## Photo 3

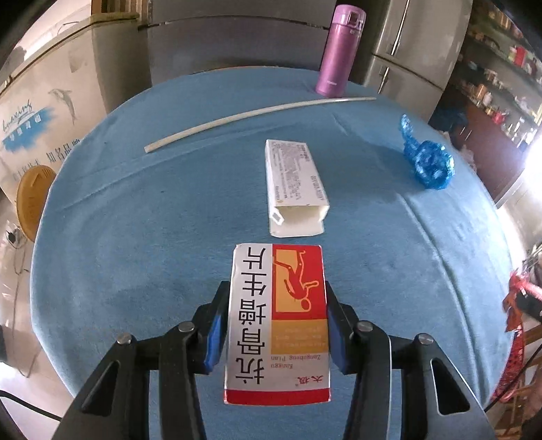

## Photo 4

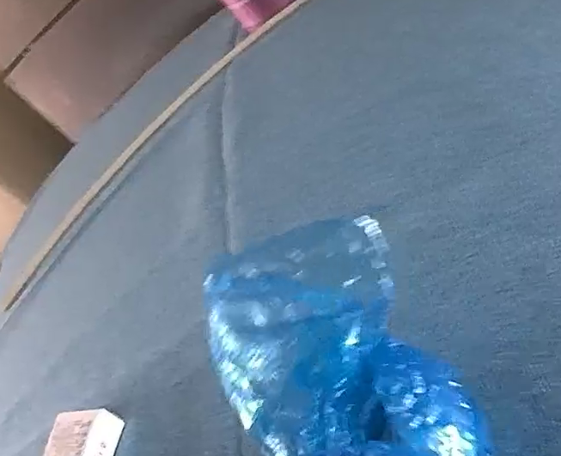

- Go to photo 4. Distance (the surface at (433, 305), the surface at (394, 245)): 3.5 cm
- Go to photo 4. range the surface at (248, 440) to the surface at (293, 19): 40.6 cm
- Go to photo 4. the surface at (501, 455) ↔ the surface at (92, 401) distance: 21.1 cm
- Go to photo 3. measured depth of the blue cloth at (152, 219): 15.8 cm
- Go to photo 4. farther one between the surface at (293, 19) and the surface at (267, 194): the surface at (293, 19)
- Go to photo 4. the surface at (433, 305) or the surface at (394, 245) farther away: the surface at (394, 245)
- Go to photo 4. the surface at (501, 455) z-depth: 11.6 cm
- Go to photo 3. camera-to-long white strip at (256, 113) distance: 27.9 cm
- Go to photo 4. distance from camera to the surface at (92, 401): 25.4 cm
